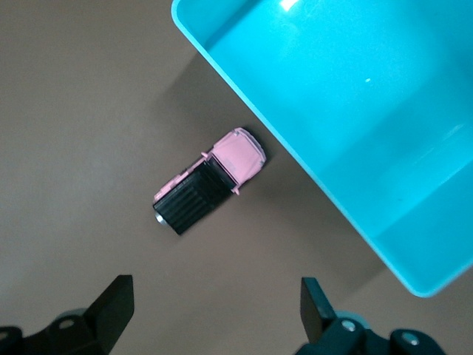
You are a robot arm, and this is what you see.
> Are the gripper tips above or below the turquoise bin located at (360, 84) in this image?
below
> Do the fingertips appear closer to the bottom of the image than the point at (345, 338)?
nope
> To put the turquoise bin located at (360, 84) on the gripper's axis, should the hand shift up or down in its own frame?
up
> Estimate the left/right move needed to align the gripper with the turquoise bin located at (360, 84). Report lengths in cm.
14.5 cm right
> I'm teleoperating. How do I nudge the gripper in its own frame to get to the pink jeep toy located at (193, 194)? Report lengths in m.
0.032 m left; 0.031 m up; 0.121 m forward
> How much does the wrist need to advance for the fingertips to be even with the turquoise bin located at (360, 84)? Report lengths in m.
0.163 m
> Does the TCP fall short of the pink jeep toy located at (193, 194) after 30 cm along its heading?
nope
